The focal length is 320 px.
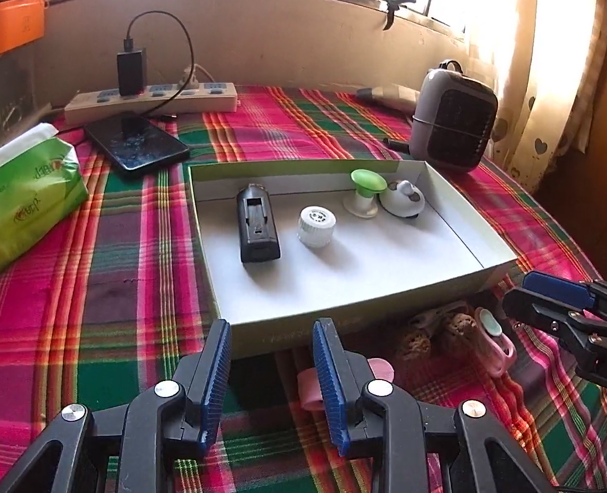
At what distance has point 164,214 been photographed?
0.234 metres

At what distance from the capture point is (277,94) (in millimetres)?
510

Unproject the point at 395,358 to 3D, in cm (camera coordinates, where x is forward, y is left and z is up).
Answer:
(16.3, -5.2, -6.1)

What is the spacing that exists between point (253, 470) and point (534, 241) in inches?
15.45

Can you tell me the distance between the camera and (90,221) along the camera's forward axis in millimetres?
211

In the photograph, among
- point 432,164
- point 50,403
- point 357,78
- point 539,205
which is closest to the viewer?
point 50,403

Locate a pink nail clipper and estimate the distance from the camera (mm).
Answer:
[495,345], 176 mm

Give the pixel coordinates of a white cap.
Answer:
(316, 225)

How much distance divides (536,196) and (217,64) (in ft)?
3.436

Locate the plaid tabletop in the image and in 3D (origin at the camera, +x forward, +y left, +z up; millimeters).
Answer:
(15,309), at (141, 188, -43)

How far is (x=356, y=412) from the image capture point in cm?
7.4

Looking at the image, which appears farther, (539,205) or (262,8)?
(262,8)

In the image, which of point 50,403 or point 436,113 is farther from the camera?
point 436,113

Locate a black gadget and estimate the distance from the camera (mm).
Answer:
(257,225), 212 mm

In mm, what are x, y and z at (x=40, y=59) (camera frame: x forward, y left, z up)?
(338, 453, 339)

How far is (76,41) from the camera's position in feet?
1.173

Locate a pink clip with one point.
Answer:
[313, 392]

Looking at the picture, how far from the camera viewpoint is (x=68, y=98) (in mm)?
413

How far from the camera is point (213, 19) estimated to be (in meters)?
0.441

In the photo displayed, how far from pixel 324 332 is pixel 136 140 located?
303 mm

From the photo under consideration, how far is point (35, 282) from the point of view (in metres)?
0.160

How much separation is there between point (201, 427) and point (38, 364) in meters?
0.139

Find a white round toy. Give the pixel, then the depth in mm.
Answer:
(403, 202), 283 mm
